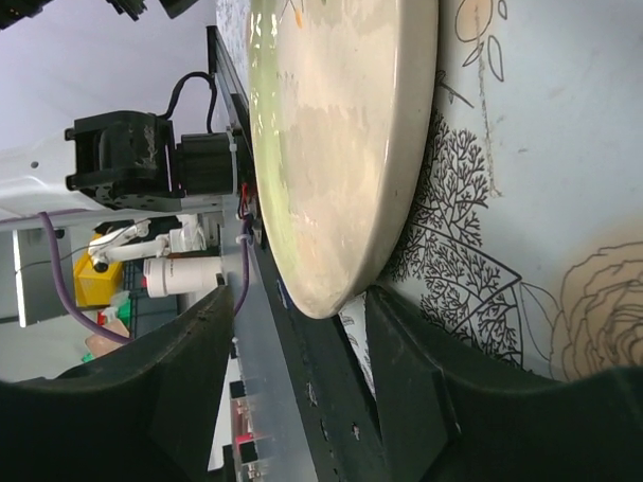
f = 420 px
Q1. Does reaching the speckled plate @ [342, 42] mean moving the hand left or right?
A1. Right.

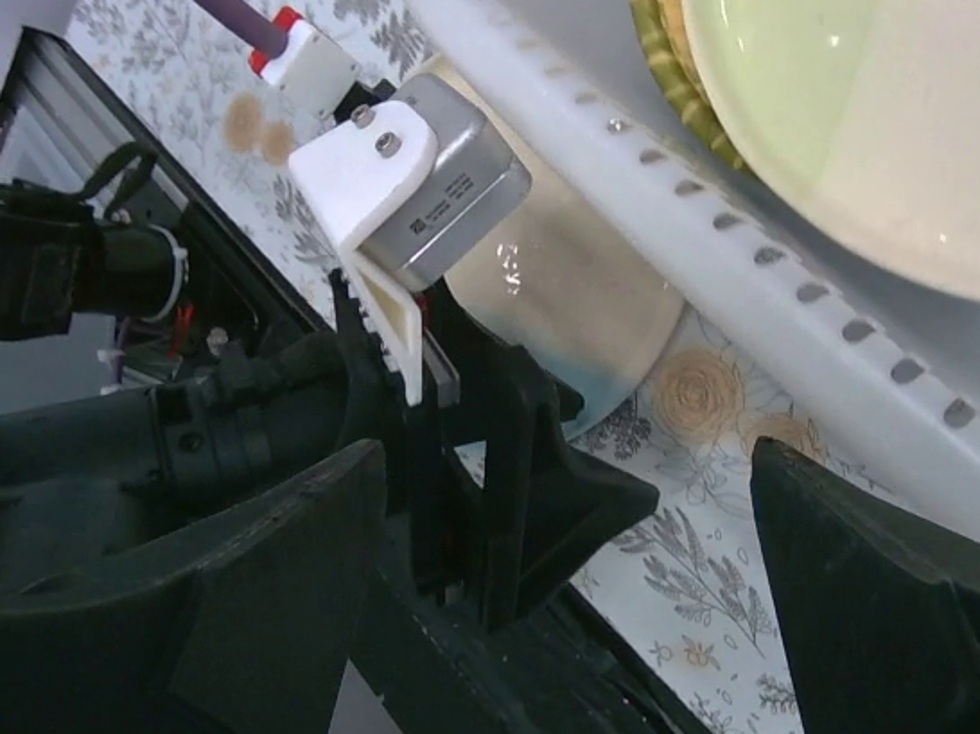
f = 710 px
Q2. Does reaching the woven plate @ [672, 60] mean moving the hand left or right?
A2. Right.

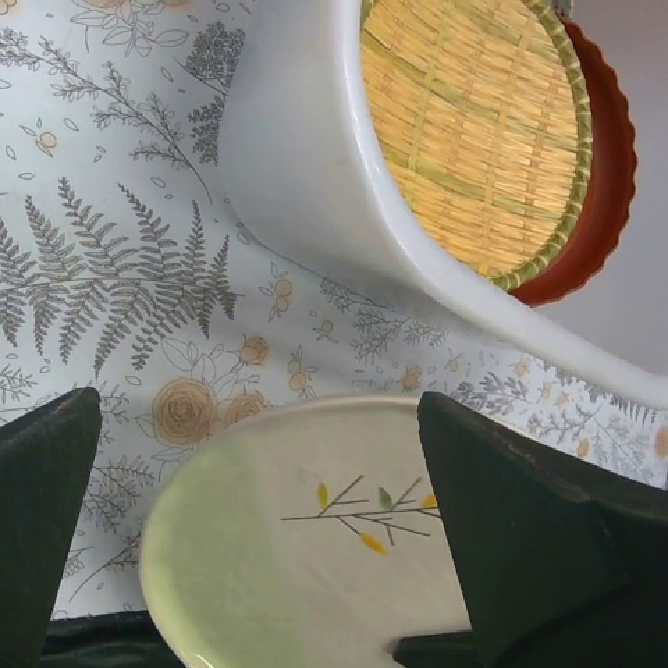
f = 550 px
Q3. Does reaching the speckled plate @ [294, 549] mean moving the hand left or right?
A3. Right.

